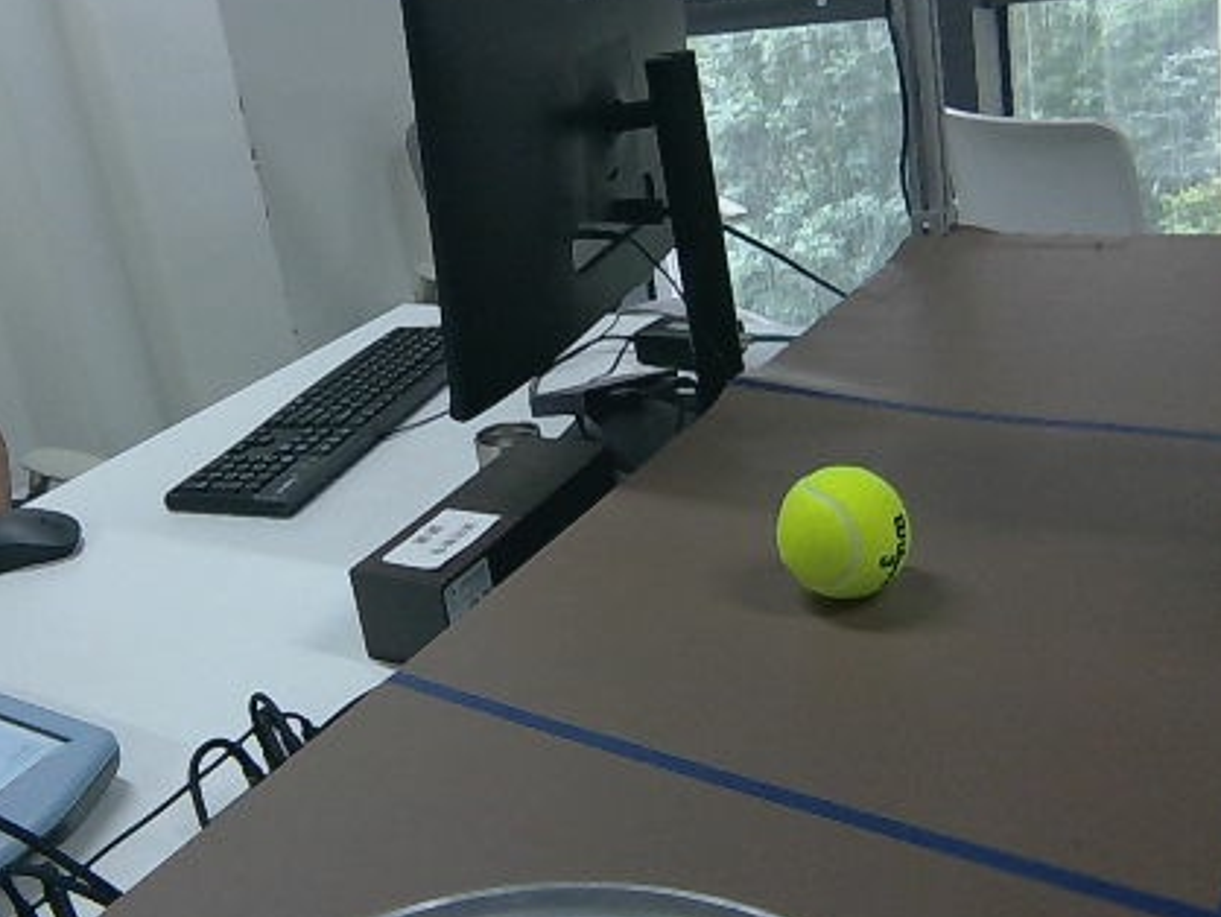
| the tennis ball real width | 6.6 cm |
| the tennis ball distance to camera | 68.9 cm |
